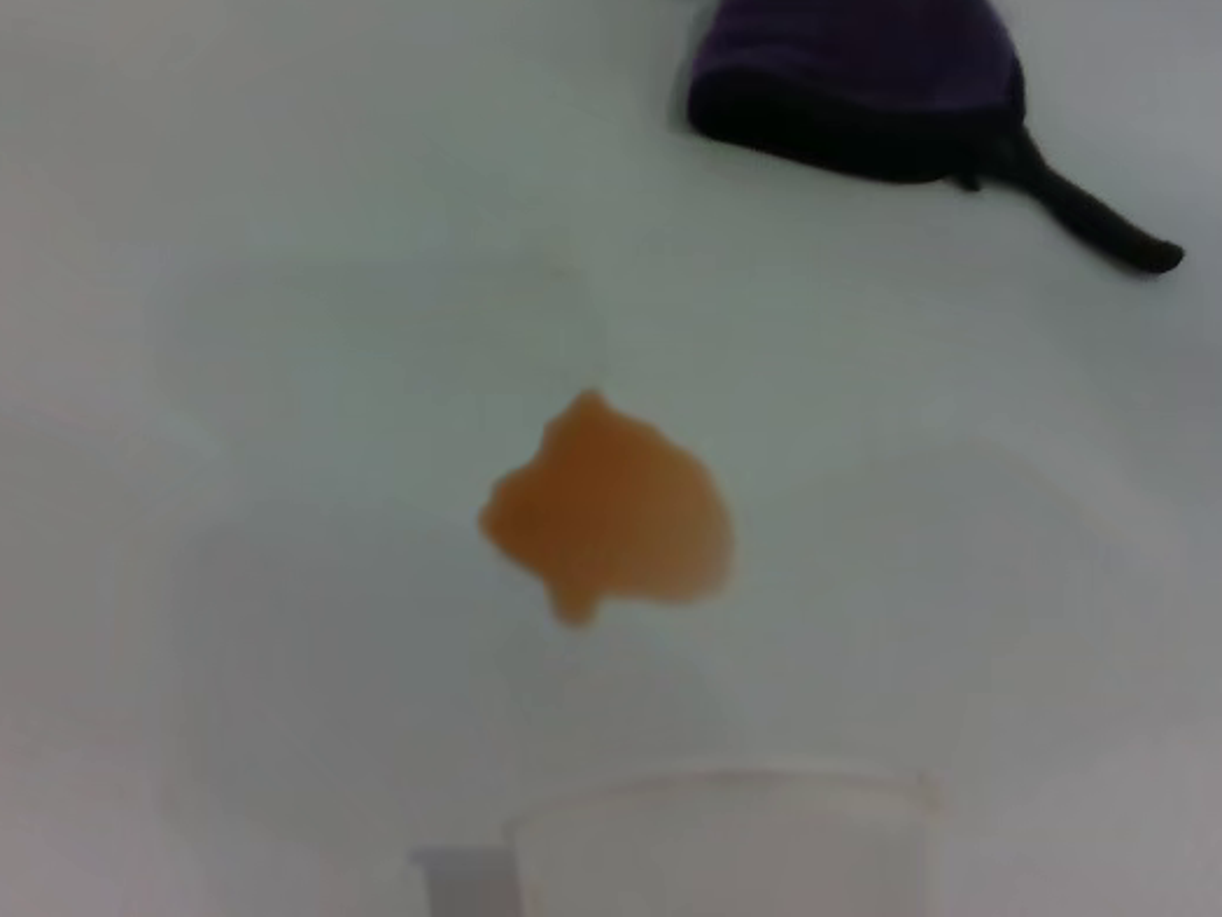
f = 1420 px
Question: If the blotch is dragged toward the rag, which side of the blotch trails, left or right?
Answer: Left.

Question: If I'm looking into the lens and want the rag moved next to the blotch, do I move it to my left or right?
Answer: Right.

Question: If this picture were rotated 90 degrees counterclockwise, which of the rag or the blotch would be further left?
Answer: The rag.

